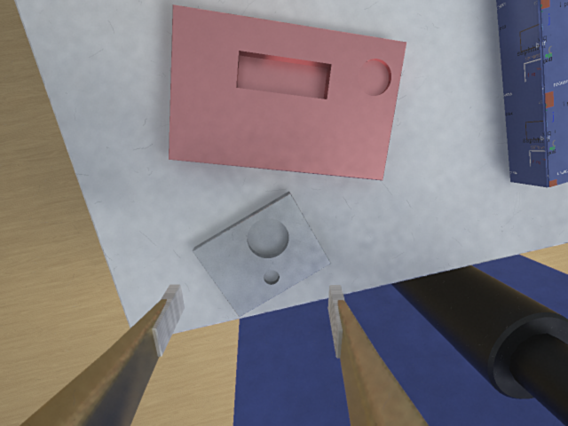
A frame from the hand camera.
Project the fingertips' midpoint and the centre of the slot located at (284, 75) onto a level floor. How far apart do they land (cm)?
12.5 cm
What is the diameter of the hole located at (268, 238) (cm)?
3.2 cm
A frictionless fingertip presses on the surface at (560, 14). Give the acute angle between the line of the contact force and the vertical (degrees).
0 degrees
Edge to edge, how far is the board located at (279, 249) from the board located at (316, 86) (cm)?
1.6 cm
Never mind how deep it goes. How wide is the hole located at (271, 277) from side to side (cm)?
1.2 cm
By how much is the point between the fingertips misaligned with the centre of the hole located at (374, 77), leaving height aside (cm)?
15.0 cm
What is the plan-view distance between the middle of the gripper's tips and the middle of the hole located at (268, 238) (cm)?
1.4 cm
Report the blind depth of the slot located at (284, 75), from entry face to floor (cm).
1.2 cm
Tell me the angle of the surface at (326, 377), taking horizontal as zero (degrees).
90 degrees
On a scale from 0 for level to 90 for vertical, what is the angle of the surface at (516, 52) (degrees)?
90 degrees
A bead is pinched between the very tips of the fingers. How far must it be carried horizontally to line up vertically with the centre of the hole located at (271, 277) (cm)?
2.8 cm
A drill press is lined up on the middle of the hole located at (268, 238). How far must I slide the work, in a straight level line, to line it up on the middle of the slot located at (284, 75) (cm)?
11.6 cm
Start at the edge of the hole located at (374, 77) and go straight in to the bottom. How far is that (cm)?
0.4 cm
